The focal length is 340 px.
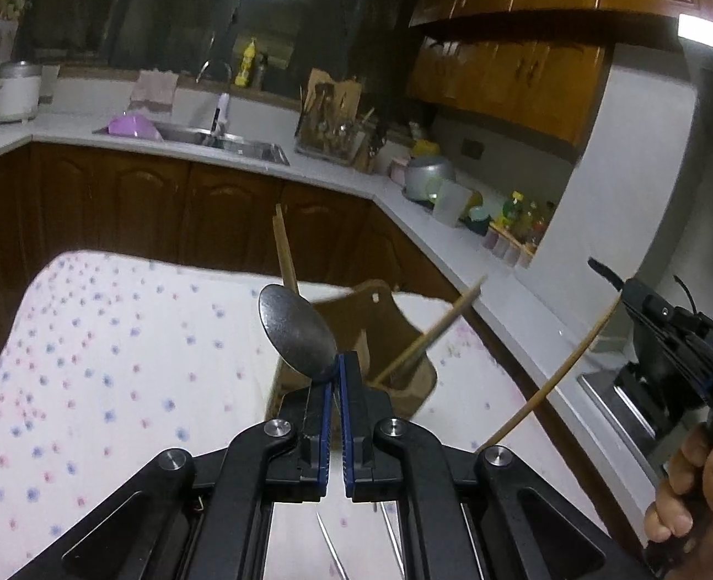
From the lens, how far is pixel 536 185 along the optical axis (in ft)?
3.986

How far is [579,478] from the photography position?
0.414 metres

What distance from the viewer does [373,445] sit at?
75mm

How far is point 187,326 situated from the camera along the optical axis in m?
0.422

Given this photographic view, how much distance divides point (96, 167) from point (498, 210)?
1.651 metres

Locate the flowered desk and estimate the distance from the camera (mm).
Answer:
(117,355), 329 mm

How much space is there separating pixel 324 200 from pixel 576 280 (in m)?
0.932

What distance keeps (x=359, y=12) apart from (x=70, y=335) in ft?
6.557

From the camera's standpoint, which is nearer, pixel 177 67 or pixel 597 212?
pixel 597 212

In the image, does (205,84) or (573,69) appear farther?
(205,84)

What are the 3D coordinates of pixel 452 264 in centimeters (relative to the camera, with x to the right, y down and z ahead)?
(25.8, -6.6, 89.0)

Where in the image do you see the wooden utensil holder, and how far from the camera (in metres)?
(380, 331), 0.347 metres

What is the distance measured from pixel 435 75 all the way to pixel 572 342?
1403mm

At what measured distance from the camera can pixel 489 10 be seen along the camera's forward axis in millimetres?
903

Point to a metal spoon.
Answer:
[298,331]

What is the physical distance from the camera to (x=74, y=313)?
0.341 m

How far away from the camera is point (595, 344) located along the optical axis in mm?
720

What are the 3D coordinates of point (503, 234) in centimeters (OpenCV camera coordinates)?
(52.0, -18.9, 111.3)

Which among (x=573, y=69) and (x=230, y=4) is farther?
(x=230, y=4)

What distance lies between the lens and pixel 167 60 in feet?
4.165
